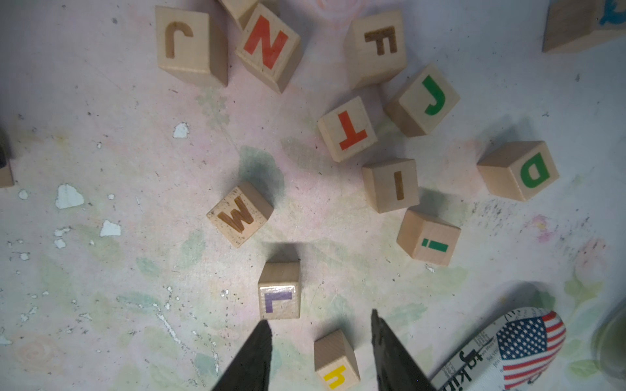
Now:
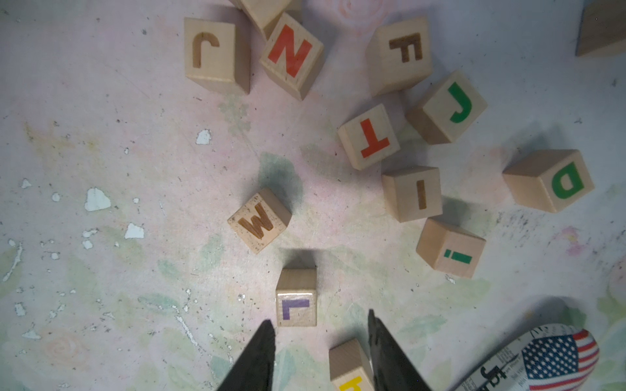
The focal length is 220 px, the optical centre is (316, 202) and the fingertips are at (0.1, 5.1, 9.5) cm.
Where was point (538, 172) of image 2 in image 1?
[508, 162]
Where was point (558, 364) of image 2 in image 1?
[529, 345]
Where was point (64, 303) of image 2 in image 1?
[36, 306]
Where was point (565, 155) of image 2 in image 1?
[532, 147]
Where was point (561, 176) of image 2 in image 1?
[529, 166]
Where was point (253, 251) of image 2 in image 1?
[234, 245]
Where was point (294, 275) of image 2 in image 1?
[277, 268]
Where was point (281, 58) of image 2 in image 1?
[257, 49]
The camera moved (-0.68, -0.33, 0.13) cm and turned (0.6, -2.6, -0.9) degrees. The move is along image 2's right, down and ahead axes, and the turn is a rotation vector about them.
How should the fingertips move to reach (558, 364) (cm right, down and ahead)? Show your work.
Same point in image 1: (529, 345)
Lens distortion: small
Corrected for the turn = (529, 345) rotated by (-0.6, 2.6, 0.9) degrees = (548, 359)
Shift in x = 548 - 558 = -10 px
Pixels from centre = 548 - 316 = 232 px
Depth = (focal length * move right - pixels from centre * move ahead) / shift = (220 * (-0.68) - 232 * 0.13) / (-10) = (-149.6 - 30.16) / (-10) = -179.76 / (-10) = 18.0 cm
Right of the camera ~ 20.0 cm
Down from the camera ~ 12.5 cm
From the fingertips = (right, down, depth) - fingertips = (20.0, 12.5, 18.0) - (0.1, 5.1, 9.5) = (19.9, 7.4, 8.5) cm
Between the fingers? no
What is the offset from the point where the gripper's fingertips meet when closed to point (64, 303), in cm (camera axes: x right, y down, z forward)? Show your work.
Same point in image 1: (36, 306)
Lens distortion: small
Corrected for the turn = (36, 306) rotated by (-0.6, 2.6, 0.9) degrees = (58, 299)
Shift in x = 58 - 64 = -6 px, too small to triangulate
Depth by eye ~ 19.2 cm
Right of the camera ~ -22.1 cm
Down from the camera ~ 8.3 cm
From the fingertips = (right, down, depth) - fingertips = (-22.1, 8.3, 19.2) - (0.1, 5.1, 9.5) = (-22.2, 3.2, 9.7) cm
Between the fingers? no
